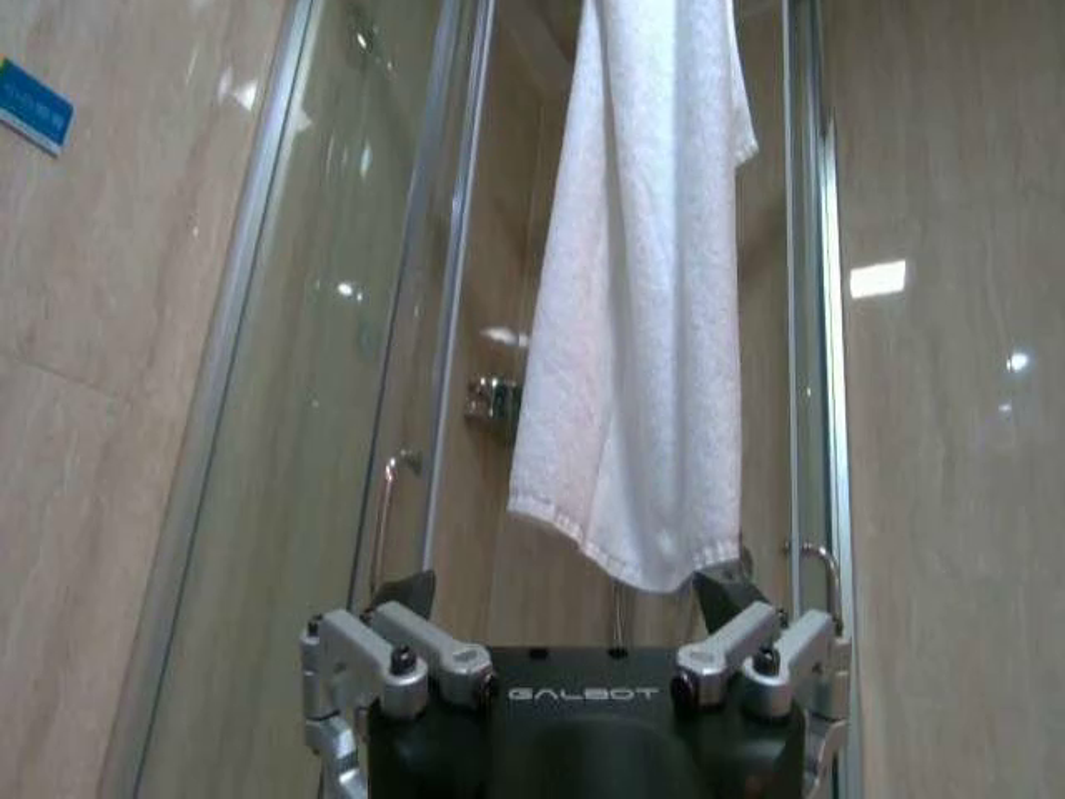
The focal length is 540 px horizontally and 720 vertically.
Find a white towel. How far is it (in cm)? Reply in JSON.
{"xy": [626, 450], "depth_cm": 58.1}
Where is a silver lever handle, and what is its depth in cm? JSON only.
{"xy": [408, 458], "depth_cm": 65.4}
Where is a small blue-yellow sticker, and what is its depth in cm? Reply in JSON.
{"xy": [30, 107], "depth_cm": 70.2}
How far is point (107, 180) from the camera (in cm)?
76.8
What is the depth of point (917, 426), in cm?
109.1
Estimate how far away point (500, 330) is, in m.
1.59
